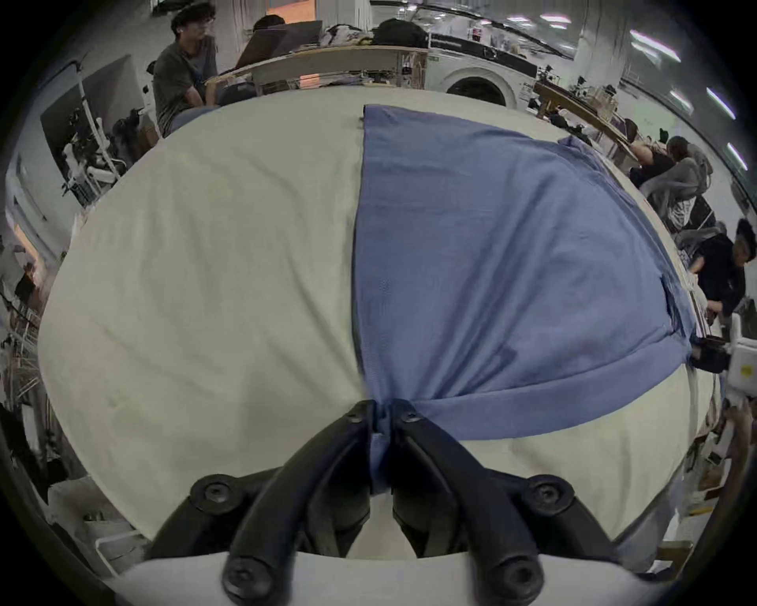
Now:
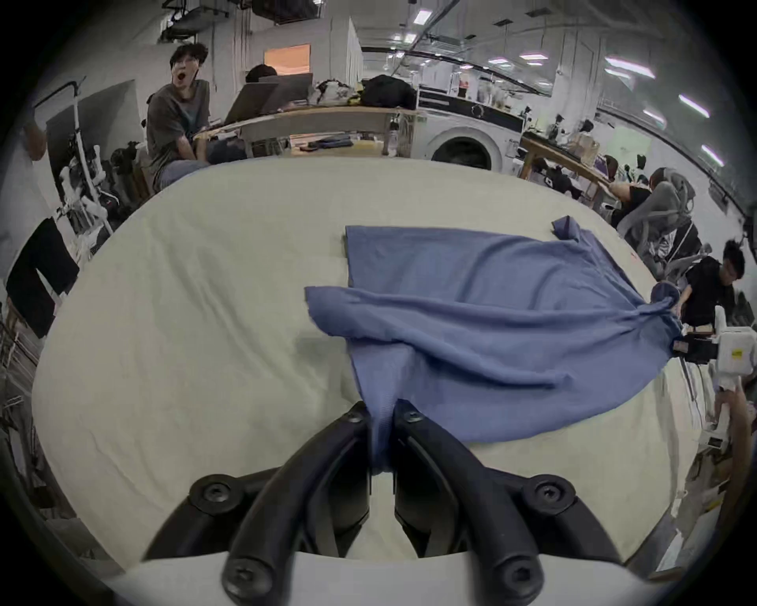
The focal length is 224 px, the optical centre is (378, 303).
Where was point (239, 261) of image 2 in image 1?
[260, 141]
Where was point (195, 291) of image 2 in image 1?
[216, 164]
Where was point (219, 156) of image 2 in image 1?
[229, 99]
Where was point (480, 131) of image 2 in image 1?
[493, 72]
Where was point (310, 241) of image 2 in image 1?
[327, 125]
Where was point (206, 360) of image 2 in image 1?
[222, 198]
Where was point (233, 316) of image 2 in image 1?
[253, 167]
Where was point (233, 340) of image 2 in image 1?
[251, 180]
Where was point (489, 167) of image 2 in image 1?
[502, 105]
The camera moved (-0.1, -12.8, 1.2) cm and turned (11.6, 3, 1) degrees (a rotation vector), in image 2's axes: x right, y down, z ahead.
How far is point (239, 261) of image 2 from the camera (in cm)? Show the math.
In image 1: (260, 141)
Lens distortion: too large to triangulate
Estimated depth ≈ 27.4 cm
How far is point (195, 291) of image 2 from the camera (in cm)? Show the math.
In image 1: (216, 164)
Lens distortion: too large to triangulate
Estimated depth ≈ 23.3 cm
